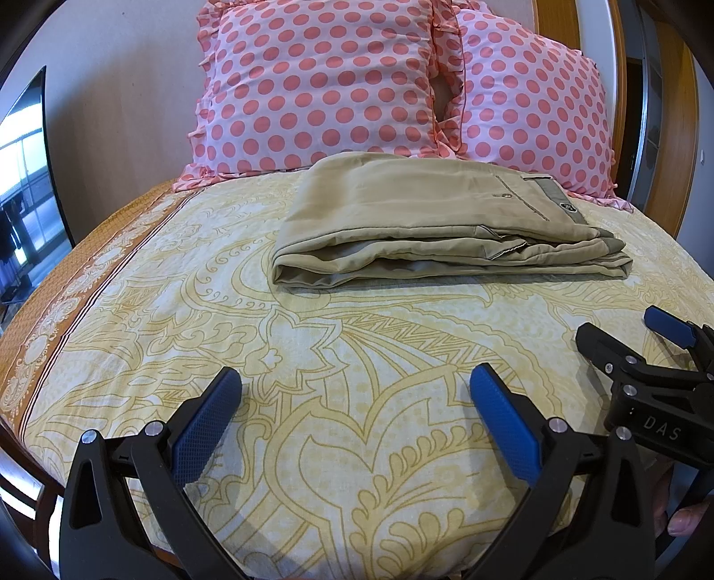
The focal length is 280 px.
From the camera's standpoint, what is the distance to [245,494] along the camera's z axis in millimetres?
74

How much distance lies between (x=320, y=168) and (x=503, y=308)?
0.808ft

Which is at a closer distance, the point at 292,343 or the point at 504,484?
the point at 504,484

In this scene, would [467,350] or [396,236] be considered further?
[396,236]

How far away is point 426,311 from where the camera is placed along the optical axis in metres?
0.146

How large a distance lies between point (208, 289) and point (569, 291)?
0.254 metres

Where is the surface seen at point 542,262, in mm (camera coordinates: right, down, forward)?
(136, -21, 168)

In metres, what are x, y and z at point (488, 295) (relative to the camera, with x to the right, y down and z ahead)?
(0.081, 0.003, 0.156)

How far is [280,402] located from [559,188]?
0.402 metres

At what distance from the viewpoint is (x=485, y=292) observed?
0.158 metres

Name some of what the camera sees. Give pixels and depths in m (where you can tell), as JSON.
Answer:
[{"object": "yellow patterned sheet", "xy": [312, 401], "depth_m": 0.107}, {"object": "dark screen", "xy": [26, 178]}]

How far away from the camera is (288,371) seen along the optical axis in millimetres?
118

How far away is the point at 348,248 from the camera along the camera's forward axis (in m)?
0.164

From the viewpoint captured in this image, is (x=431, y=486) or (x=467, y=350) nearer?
(x=431, y=486)

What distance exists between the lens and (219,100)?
350 mm

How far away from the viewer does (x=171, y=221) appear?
0.282m

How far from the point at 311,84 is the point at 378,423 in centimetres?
46.4

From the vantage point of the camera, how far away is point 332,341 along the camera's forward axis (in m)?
0.133
